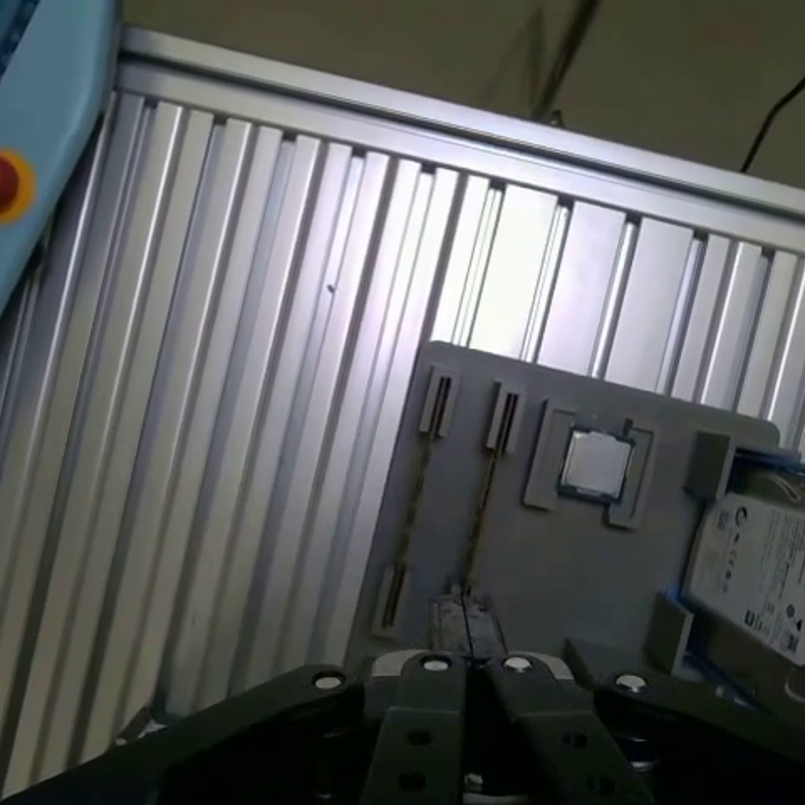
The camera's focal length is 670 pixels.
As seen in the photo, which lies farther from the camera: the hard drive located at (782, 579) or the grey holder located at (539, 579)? grey holder
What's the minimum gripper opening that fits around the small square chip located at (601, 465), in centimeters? 3.4
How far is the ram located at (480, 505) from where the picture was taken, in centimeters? 36.2
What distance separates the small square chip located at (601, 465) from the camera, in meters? 0.355
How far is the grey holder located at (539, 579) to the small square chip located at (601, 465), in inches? 2.8
